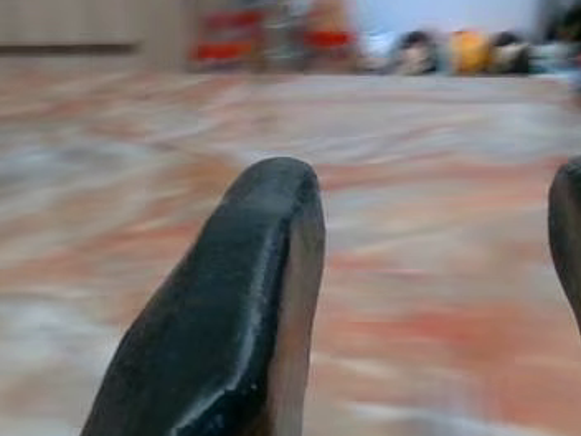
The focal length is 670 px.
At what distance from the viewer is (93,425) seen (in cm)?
6.1

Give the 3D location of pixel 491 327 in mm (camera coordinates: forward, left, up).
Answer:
(282, -87, -47)

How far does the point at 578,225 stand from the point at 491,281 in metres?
0.245

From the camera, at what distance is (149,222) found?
0.474 meters

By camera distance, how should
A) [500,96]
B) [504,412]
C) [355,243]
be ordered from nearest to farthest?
[504,412], [355,243], [500,96]

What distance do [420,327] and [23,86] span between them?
113.9 centimetres

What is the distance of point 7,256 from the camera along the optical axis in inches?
17.48

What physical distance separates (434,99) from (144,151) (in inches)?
13.25

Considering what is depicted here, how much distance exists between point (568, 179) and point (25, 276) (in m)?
0.371

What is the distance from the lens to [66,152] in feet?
2.430

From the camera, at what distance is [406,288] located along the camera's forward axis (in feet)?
1.073

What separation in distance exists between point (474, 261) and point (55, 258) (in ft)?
0.839

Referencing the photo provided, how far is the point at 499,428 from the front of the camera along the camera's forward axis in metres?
0.221

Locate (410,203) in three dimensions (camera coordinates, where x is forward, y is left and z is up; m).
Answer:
(0.442, -0.080, 0.009)

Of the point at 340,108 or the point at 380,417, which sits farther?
the point at 340,108

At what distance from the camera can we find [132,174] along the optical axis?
60.9 centimetres

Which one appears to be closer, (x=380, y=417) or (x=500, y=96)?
(x=380, y=417)

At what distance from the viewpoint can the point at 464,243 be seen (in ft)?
1.211

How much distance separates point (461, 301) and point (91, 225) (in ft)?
0.921

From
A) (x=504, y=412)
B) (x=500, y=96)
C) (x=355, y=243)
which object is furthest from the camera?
(x=500, y=96)

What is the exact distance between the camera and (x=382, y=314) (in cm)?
30.6

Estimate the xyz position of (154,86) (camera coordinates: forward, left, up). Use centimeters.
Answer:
(116.3, 22.6, 22.0)
